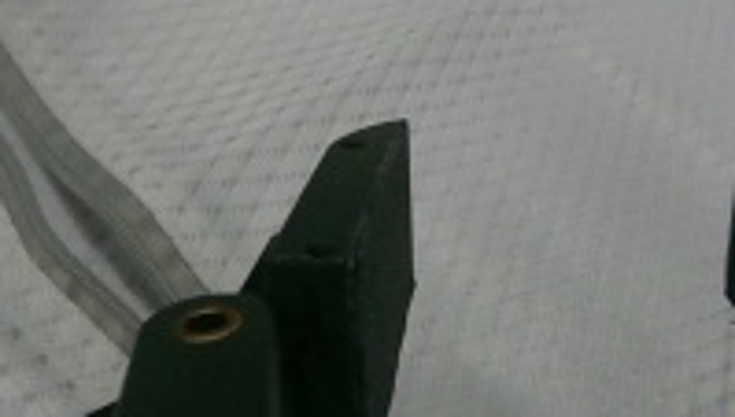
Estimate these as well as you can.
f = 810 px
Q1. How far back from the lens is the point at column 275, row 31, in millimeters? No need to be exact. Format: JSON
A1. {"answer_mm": 201}

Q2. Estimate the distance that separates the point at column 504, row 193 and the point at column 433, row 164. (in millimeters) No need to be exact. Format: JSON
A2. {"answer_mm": 17}

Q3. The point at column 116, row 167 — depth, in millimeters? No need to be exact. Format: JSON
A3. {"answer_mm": 179}

